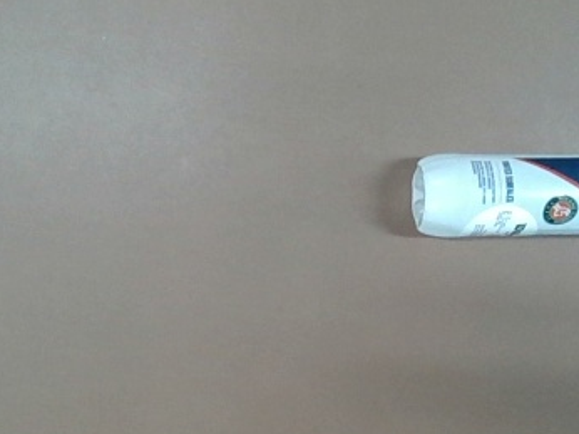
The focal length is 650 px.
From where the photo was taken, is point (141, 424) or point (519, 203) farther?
point (141, 424)

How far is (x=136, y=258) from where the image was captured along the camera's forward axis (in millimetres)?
636

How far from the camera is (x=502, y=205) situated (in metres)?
0.56

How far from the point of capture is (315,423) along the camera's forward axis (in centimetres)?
64.7

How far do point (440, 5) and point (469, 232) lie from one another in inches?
8.51

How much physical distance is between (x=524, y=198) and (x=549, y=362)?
19.3 cm

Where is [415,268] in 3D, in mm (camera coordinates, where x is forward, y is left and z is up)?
(640, -125, -52)

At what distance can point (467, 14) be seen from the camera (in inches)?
24.62

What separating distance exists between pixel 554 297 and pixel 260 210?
1.005ft

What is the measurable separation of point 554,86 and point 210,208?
1.150 feet

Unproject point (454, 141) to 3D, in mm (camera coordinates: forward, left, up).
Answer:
(632, -159, 72)

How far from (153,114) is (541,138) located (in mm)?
374

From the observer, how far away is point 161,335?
0.64 m

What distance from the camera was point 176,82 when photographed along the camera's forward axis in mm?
627

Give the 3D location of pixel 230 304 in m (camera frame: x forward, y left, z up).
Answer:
(0.640, 0.059, -0.087)

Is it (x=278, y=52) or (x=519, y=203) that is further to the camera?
(x=278, y=52)

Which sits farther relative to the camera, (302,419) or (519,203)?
(302,419)

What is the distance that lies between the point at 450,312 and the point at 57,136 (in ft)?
1.38

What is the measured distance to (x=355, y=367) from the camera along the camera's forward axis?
64.5cm

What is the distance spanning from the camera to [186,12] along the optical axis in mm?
623

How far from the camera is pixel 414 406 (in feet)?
2.12
